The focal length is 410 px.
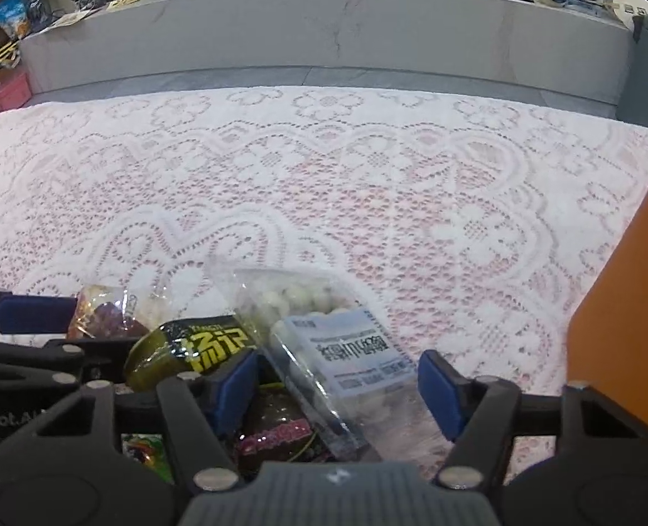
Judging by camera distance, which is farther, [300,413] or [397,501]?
[300,413]

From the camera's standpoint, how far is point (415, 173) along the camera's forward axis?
10.51 inches

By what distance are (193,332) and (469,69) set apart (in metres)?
1.350

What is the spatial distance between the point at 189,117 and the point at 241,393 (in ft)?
0.970

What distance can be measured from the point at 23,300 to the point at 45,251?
4.42 inches

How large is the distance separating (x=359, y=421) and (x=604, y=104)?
1.522 metres

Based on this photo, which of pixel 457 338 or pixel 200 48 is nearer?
pixel 457 338

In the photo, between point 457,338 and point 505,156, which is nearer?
point 457,338

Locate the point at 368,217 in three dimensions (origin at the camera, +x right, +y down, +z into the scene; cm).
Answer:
(2.6, -2.6, 24.1)

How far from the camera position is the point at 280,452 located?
0.127 meters

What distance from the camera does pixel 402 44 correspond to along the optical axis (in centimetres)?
118.8

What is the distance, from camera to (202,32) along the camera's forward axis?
4.108 ft

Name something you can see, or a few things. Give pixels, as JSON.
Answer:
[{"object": "clear ball bag", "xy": [329, 347]}]

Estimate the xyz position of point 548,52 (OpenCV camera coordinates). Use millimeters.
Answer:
(716, -679, 1071)

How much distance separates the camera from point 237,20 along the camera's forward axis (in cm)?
120.6

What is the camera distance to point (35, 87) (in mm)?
1490

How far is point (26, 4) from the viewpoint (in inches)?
48.72

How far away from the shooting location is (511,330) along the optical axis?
18.4cm
